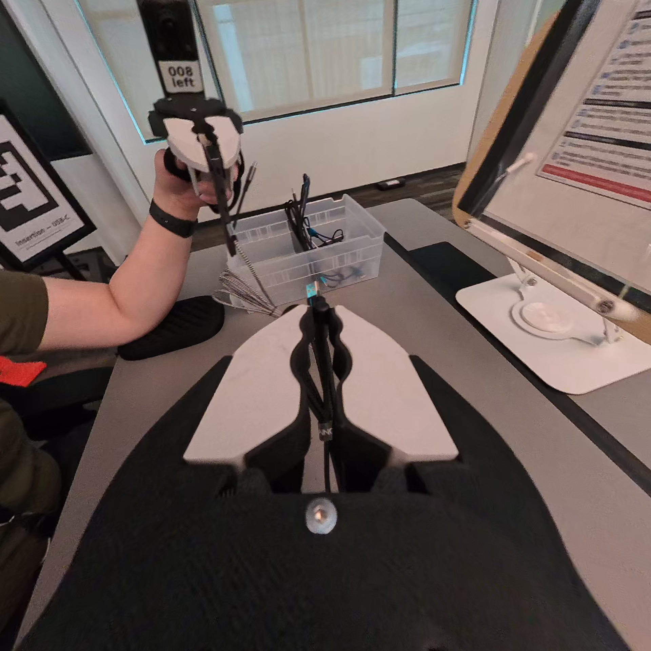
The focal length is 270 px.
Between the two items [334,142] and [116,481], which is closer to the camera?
[116,481]

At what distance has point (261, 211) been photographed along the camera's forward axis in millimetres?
2839

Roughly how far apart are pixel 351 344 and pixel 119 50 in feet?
10.071

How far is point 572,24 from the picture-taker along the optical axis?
0.904ft

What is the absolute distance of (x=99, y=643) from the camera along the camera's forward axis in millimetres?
37

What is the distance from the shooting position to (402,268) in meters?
0.562

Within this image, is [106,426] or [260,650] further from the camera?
[106,426]

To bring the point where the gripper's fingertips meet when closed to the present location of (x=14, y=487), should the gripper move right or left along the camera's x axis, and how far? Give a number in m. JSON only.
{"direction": "left", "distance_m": 0.410}

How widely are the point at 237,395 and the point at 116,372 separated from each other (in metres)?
0.496

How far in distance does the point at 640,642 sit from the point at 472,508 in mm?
308

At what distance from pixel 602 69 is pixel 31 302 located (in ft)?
2.263

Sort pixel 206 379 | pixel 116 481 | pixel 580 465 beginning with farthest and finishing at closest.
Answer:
pixel 580 465 → pixel 206 379 → pixel 116 481

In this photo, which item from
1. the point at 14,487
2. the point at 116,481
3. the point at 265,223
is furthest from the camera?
the point at 265,223

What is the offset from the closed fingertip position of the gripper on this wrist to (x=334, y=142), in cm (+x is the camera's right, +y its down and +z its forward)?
(8.8, -175.1, 248.4)

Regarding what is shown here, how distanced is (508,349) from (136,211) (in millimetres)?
2712

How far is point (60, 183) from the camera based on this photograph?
29.07 inches

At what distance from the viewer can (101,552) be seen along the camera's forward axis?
0.049 m

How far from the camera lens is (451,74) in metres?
2.606

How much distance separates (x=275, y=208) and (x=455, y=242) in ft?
8.531

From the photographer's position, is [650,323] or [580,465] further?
[580,465]

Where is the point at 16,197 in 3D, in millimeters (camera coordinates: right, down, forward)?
(-738, -306, 652)

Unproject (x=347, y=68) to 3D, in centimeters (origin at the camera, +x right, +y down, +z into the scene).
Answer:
(18.7, -223.1, 237.5)

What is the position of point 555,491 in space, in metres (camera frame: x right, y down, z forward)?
(0.223, 0.161, 0.264)

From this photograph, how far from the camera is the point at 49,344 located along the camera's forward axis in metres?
0.394

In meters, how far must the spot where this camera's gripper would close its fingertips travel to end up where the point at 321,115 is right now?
2.999

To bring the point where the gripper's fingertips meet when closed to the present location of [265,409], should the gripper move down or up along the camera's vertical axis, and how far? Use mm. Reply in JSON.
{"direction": "down", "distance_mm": 30}

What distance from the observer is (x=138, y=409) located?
39.5 centimetres
